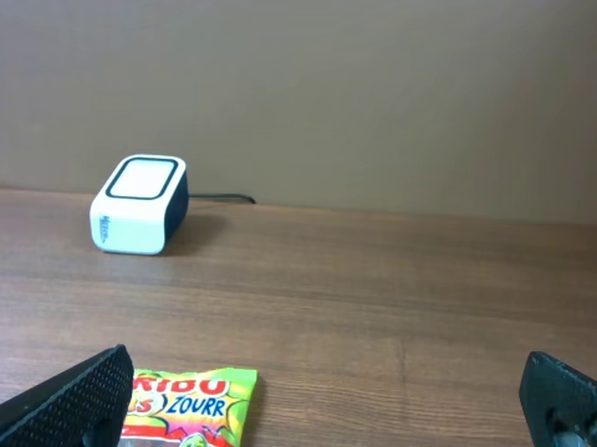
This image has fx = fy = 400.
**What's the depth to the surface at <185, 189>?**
Its depth is about 55.2 cm.

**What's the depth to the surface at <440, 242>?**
Its depth is about 54.8 cm.

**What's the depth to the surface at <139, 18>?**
Its depth is about 55.4 cm.

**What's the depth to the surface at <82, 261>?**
Its depth is about 48.7 cm.

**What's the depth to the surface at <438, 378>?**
Its depth is about 32.8 cm.

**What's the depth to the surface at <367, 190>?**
Its depth is about 63.2 cm.

